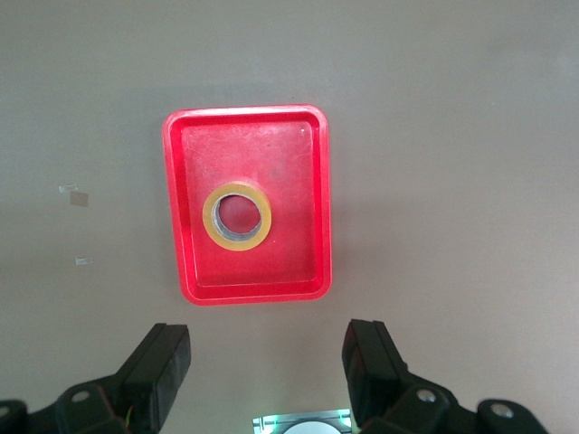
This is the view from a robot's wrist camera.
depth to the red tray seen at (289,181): 60 cm
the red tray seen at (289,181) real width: 27 cm
